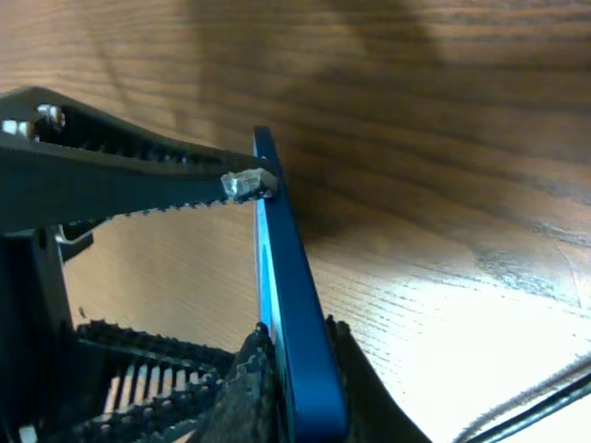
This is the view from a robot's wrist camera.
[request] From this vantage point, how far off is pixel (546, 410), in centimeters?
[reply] 13.6 centimeters.
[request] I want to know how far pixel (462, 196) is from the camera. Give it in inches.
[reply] 5.8 inches.
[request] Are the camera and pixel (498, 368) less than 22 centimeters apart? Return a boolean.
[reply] True
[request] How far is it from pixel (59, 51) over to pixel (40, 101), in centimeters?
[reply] 27.9 centimeters.
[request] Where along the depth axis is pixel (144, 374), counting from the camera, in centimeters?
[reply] 15.1 centimeters.
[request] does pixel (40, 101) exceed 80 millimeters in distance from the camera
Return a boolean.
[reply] True
